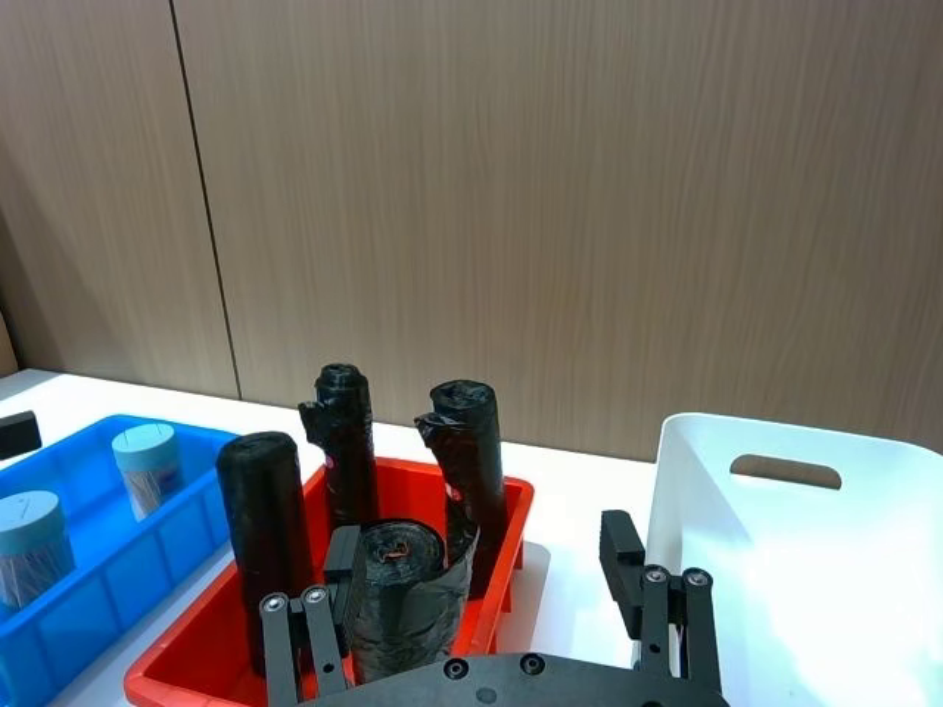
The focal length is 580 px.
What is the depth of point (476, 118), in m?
0.546
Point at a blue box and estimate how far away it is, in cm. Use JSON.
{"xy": [133, 560], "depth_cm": 40.3}
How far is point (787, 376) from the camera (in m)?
0.546
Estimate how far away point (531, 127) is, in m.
0.535
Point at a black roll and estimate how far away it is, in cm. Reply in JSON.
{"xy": [257, 467], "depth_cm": 31.8}
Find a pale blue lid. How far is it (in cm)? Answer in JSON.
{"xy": [31, 516], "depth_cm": 39.7}
